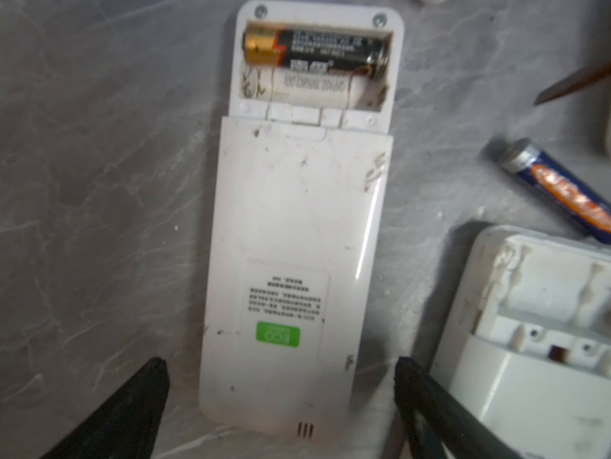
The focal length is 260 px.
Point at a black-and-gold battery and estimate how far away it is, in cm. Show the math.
Position in the image: (312, 51)
Edges: (243, 45), (388, 59)
Size in pixels = sqrt((388 - 243)**2 + (59 - 45)**2) = 146 px
Actual size ~ 4.6 cm
Distance = focal length * actual size / size in pixels = 260 * 4.6 / 146 = 8.2 cm
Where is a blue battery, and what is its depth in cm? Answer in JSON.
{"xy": [524, 160], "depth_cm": 8.1}
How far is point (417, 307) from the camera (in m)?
0.099
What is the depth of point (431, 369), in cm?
9.8
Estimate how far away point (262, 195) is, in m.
0.086
